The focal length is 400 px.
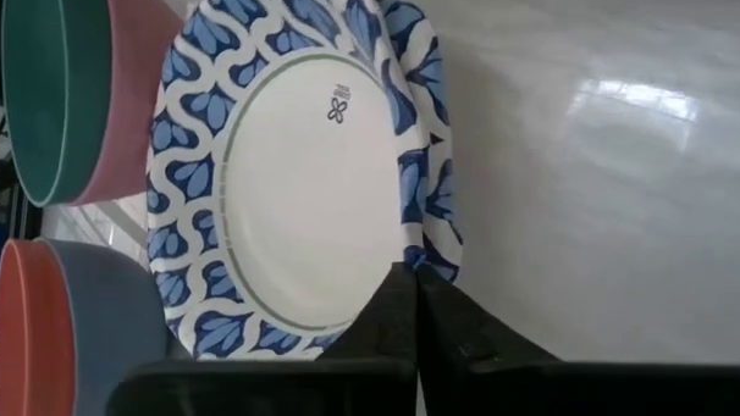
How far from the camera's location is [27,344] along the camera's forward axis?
21.6 centimetres

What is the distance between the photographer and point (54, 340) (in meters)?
0.225

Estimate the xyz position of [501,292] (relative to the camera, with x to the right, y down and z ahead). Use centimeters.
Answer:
(4.5, 2.9, 13.3)

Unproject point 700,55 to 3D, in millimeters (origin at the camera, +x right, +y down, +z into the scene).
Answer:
(85, -39, 100)

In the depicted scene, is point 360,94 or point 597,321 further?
point 360,94

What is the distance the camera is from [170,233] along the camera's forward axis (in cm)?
20.5

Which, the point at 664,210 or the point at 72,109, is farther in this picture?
the point at 72,109

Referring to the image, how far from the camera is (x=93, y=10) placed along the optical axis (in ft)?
0.649

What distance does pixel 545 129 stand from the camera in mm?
126

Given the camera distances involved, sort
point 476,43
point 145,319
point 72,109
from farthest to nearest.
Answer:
point 145,319 > point 72,109 > point 476,43

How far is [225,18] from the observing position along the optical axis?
0.190 metres

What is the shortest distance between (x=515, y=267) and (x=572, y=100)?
5.5 cm

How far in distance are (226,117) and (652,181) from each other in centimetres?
19.2

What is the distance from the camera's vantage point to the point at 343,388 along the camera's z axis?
0.113ft

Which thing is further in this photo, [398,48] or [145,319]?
[145,319]

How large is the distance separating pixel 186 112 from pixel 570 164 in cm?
18.8

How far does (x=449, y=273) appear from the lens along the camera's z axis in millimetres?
111

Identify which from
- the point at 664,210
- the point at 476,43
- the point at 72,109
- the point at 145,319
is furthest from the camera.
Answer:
the point at 145,319

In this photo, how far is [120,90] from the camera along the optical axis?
0.677 feet

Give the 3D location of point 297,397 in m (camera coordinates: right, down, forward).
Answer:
(-0.006, 0.017, 0.035)

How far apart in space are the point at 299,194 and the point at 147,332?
17.2 centimetres

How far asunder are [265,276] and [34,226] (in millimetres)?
582

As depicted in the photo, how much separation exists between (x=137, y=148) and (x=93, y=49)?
5.3cm
